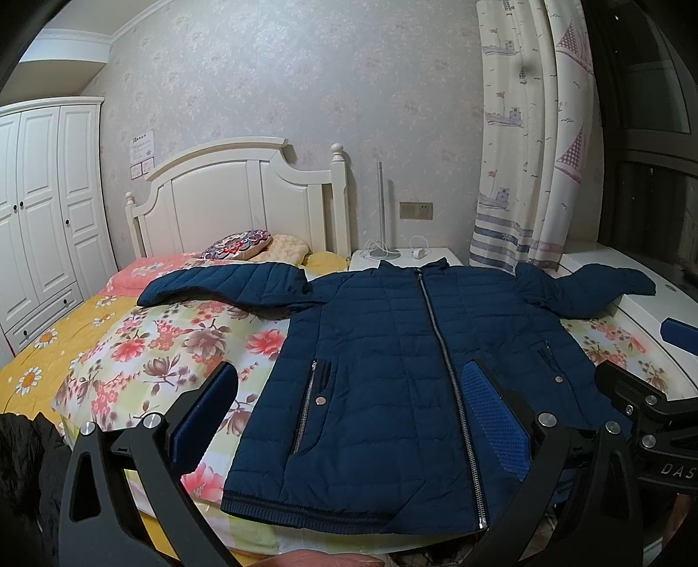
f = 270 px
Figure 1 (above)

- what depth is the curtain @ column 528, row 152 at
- That's 0.70 metres.
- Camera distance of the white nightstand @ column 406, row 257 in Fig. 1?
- I'd estimate 1.21 metres.
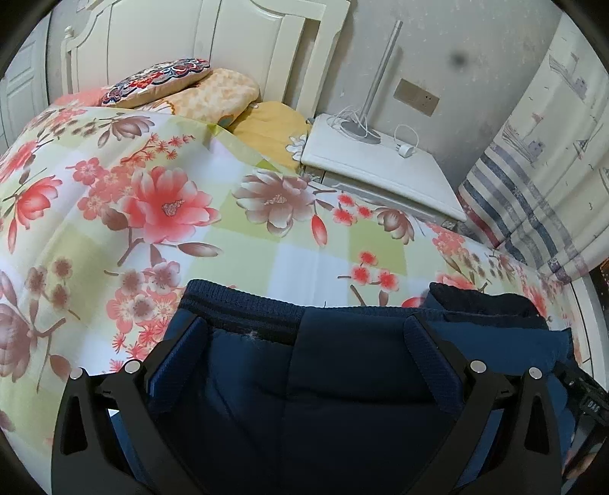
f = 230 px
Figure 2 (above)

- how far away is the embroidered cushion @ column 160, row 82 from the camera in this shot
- That's 0.39 metres.
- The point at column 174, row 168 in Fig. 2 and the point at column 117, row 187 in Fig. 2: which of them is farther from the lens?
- The point at column 174, row 168 in Fig. 2 lies farther out.
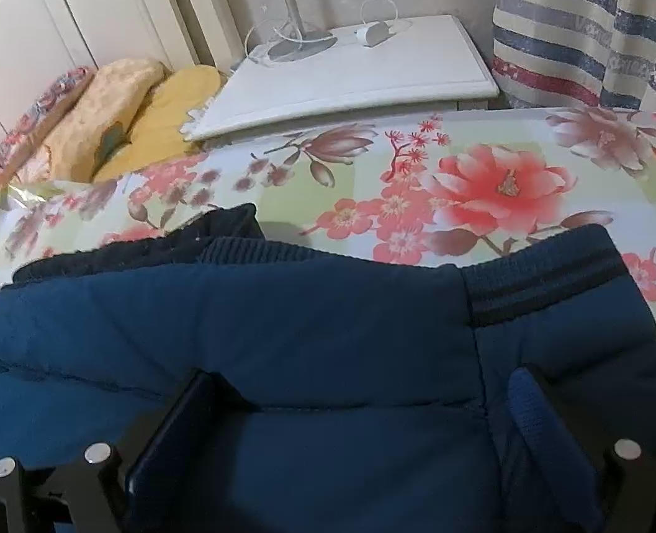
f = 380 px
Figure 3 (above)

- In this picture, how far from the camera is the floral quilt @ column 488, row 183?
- I'd say 0.18 metres.
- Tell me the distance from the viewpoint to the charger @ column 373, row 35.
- I'd say 0.64 metres.
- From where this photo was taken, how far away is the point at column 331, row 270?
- Roughly 0.11 metres from the viewpoint.
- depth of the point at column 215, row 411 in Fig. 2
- Its depth is about 0.08 metres.
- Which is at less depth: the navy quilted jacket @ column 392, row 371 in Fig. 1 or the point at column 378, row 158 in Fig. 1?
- The navy quilted jacket @ column 392, row 371 in Fig. 1 is closer to the camera.
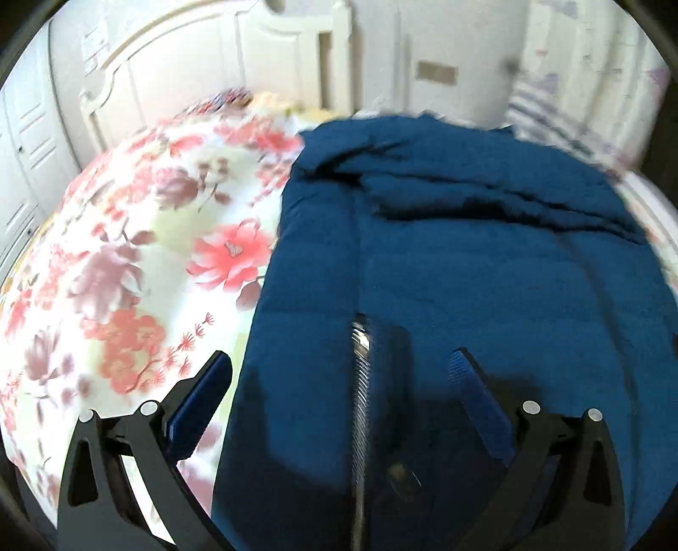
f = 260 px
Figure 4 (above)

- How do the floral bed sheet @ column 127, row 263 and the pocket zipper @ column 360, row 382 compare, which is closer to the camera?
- The pocket zipper, it seems.
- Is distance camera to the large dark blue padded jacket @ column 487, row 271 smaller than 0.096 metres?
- no
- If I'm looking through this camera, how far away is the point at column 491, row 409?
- Somewhere near 0.07 metres.
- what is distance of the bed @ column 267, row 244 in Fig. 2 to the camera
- Close to 0.17 metres.
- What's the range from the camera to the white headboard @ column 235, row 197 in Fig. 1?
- About 1.26 metres.
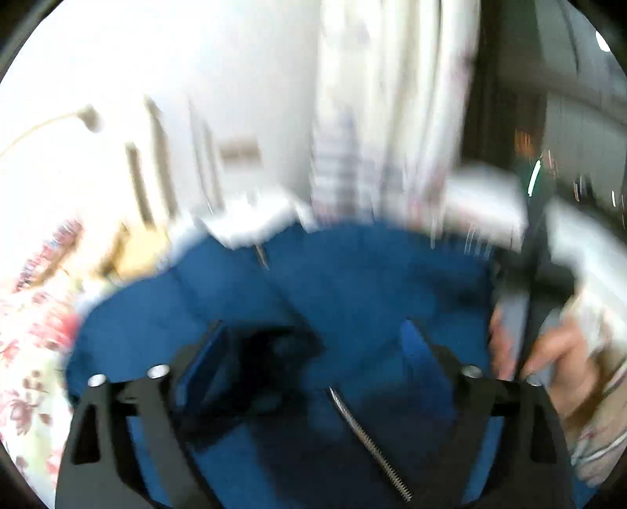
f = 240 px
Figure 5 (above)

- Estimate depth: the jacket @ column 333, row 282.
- Maybe 0.26 metres.
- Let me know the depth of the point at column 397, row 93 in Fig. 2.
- Roughly 0.66 metres from the viewpoint.
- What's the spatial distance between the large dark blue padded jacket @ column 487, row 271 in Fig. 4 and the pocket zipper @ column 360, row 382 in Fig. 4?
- Best guess: 0.11 metres.
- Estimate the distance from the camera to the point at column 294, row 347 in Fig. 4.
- It's roughly 0.13 metres from the lens.
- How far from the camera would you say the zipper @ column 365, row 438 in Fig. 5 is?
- I'd say 0.12 metres.
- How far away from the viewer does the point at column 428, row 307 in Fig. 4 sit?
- Somewhere near 0.14 metres.
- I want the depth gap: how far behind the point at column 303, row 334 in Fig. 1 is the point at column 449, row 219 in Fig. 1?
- It's 0.82 metres farther away.
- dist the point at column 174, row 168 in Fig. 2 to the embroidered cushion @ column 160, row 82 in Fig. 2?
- roughly 0.49 metres
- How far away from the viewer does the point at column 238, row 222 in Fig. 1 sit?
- Roughly 1.33 metres from the viewpoint.
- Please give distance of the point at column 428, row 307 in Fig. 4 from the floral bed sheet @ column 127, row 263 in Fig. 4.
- I'd say 0.21 metres.
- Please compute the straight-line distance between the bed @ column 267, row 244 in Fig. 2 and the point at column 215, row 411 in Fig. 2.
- They're about 0.12 metres apart.
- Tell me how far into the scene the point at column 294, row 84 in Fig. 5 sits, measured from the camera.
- Close to 0.83 metres.
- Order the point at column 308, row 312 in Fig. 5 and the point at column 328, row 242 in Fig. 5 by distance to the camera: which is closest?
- The point at column 308, row 312 in Fig. 5 is closer.
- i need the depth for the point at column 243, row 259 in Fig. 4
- Approximately 0.19 metres.
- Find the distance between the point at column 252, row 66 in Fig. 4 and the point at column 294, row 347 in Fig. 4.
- The distance is about 1.11 metres.
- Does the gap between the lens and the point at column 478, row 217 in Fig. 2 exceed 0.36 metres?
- yes
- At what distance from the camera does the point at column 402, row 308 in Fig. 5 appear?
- About 0.22 metres.
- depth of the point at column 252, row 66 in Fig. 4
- 0.73 metres from the camera.
